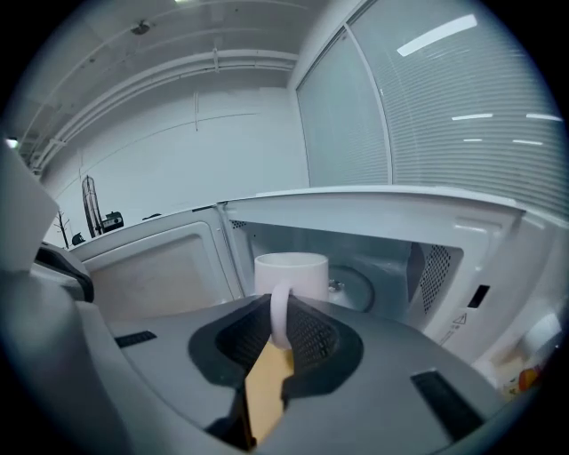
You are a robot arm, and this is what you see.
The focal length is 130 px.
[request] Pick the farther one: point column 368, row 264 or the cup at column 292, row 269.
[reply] point column 368, row 264
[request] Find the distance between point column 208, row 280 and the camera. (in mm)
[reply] 222 millimetres
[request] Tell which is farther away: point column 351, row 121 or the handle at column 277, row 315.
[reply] point column 351, row 121
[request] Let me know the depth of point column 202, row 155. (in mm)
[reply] 1458 millimetres
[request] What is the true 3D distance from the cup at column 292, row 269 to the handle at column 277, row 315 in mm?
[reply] 41 millimetres
